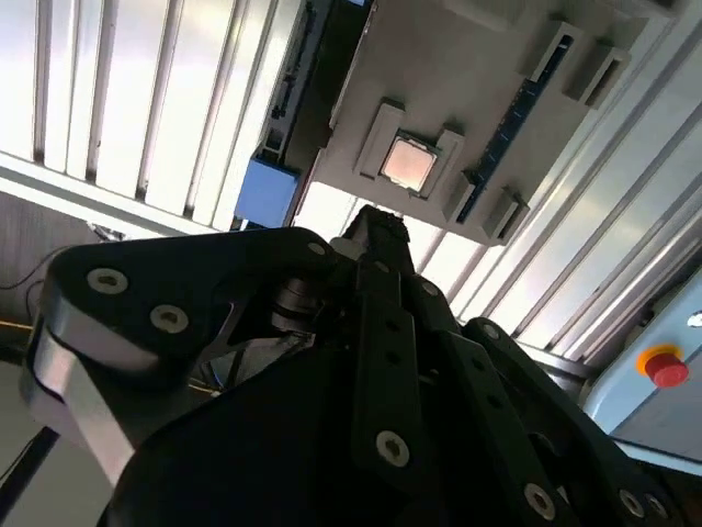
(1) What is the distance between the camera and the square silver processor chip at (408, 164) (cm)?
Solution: 31.6 centimeters
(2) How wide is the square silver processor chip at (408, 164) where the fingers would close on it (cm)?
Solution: 3.3 centimeters
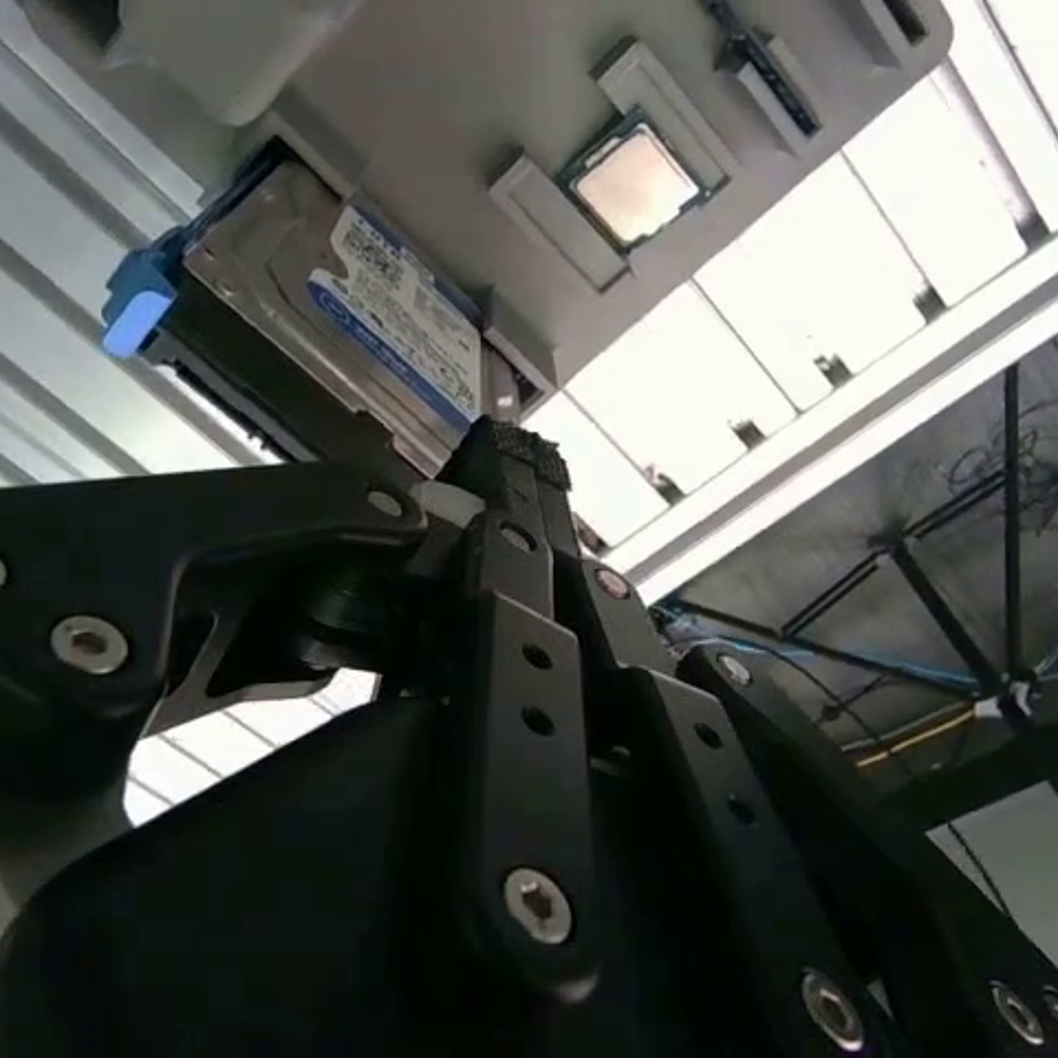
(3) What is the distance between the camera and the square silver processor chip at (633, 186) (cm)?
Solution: 28.9 centimeters
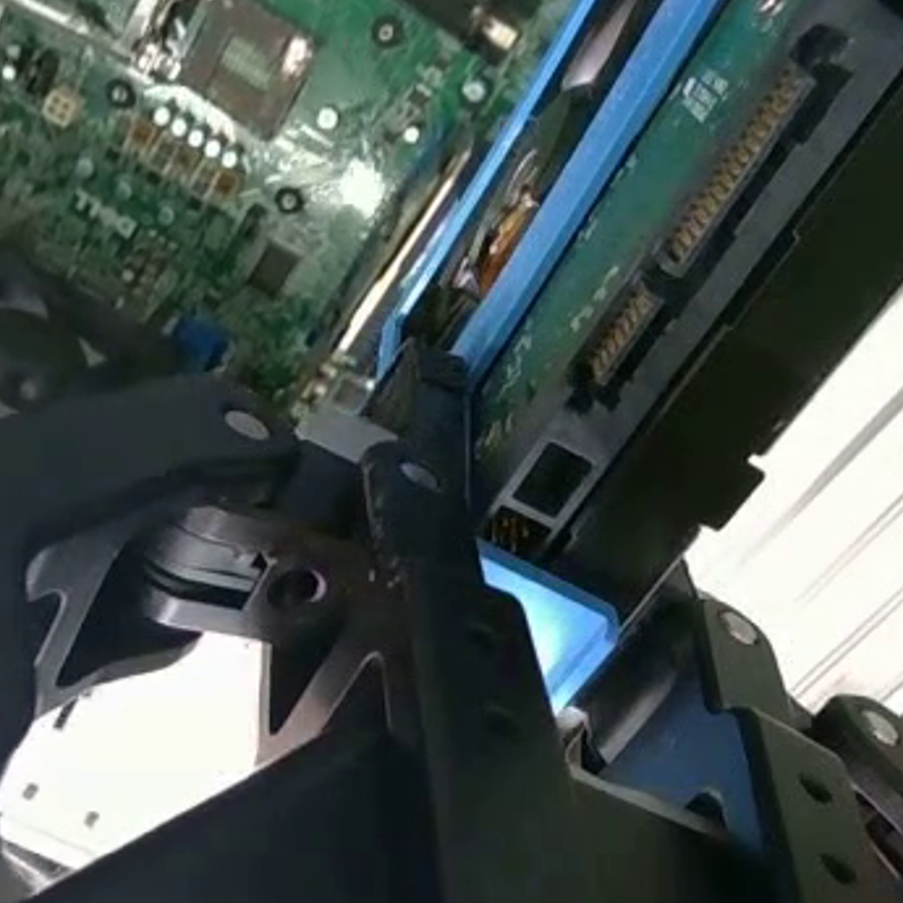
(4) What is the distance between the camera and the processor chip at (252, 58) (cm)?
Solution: 38.8 centimeters
